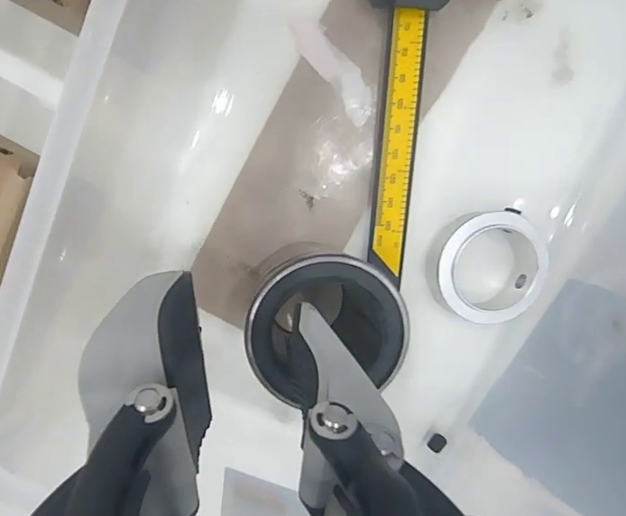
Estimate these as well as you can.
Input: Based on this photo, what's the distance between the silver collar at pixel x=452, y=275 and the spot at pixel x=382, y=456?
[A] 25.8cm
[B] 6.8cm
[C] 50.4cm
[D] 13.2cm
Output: D
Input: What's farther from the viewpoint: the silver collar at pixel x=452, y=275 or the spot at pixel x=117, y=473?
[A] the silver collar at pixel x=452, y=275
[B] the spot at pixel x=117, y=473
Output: A
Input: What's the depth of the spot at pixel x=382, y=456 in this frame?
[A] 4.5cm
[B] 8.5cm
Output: B
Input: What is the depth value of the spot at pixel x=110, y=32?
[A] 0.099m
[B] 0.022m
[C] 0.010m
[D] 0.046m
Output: A
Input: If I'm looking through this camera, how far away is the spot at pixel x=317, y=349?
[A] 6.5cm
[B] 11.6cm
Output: B
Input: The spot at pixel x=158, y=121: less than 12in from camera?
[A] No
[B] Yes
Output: B
